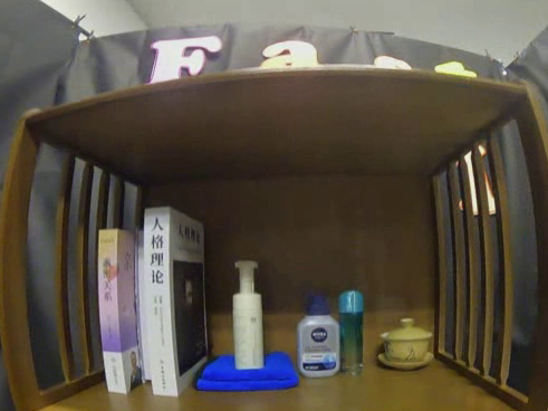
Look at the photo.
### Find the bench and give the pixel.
Not in view

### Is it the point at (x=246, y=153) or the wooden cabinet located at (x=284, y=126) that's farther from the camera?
point at (x=246, y=153)

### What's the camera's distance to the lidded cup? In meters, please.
0.468

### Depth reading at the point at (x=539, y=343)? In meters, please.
0.256

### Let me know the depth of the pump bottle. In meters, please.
0.494

